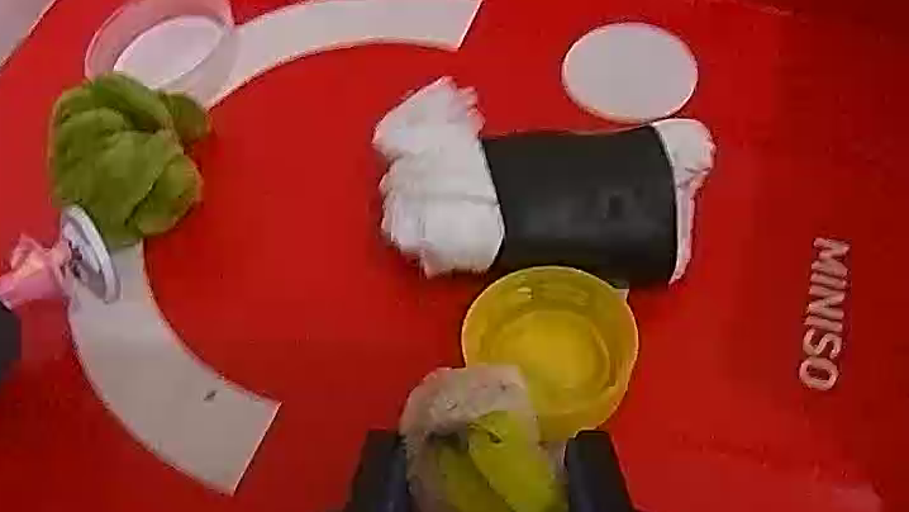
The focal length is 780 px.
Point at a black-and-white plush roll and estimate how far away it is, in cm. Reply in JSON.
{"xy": [603, 205], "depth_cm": 14.1}
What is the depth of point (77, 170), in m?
0.148
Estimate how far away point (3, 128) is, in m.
0.188
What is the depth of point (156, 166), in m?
0.151
